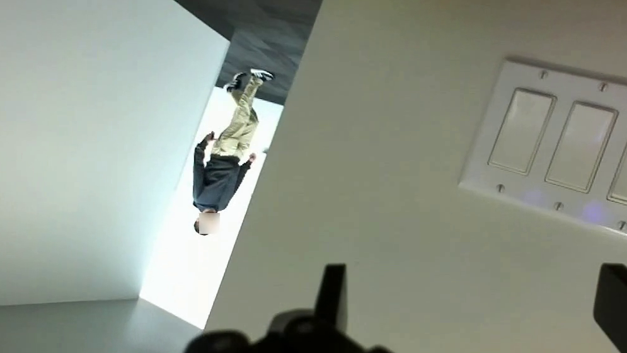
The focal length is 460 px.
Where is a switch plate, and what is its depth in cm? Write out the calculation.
Location: (612, 158)
Edge pixels: (567, 221), (612, 75)
Size in the image = √((612 - 567)² + (221 - 75)²) = 153 px
True size ≈ 11.8 cm
Depth = focal length · true size / size in the image = 460 · 11.8 / 153 = 35.5 cm
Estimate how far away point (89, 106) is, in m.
3.243
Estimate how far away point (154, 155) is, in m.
3.818
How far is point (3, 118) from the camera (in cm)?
279.0
